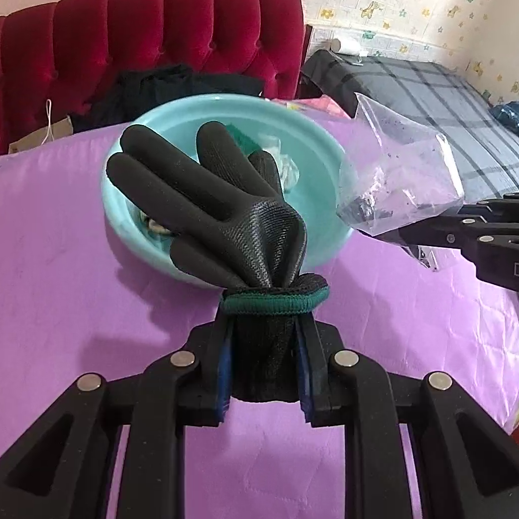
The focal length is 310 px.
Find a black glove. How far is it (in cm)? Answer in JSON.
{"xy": [240, 238], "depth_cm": 11.2}
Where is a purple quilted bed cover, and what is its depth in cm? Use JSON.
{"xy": [36, 299], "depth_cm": 26.5}
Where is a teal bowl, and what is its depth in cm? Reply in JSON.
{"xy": [318, 157], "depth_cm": 37.3}
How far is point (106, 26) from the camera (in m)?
0.740
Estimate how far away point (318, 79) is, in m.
1.260
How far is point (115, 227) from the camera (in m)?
0.241
